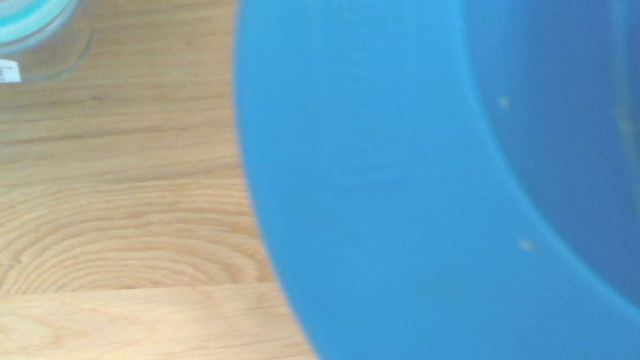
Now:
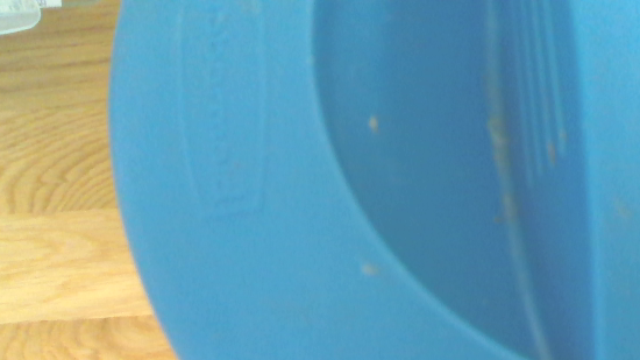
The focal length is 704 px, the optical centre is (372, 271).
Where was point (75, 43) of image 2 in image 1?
[34, 119]
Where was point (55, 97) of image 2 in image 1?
[12, 174]
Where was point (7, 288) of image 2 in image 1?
out of view
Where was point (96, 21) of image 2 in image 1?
[57, 96]
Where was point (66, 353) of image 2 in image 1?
out of view
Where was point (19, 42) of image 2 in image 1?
out of view
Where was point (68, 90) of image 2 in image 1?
[25, 167]
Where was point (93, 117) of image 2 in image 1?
[51, 195]
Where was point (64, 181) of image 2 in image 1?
[18, 263]
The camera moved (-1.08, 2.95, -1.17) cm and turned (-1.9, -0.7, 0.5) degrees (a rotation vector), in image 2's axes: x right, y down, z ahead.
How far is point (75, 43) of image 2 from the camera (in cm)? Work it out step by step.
In image 1: (34, 119)
Lens distortion: small
Without the rotation = (34, 119) rotated by (1.9, 0.7, -0.5) degrees = (41, 98)
Disparity in y = 98 - 43 = 55 px
Pixels from centre = 98 - 271 = -173 px
Depth = (focal length × move down - pixels from centre × move ahead) / disparity = (704 × 2.95 - (-173) × (-1.17)) / 55 = (2076.8 - 202.41) / 55 = 1874.39 / 55 = 34.1 cm
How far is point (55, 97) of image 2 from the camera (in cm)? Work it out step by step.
In image 1: (12, 174)
Lens distortion: small
Without the rotation = (12, 174) rotated by (1.9, 0.7, -0.5) degrees = (20, 154)
Disparity in y = 154 - 97 = 57 px
Pixels from centre = 154 - 271 = -117 px
Depth = (focal length × move down - pixels from centre × move ahead) / disparity = (704 × 2.95 - (-117) × (-1.17)) / 57 = (2076.8 - 136.89) / 57 = 1939.91 / 57 = 34.0 cm
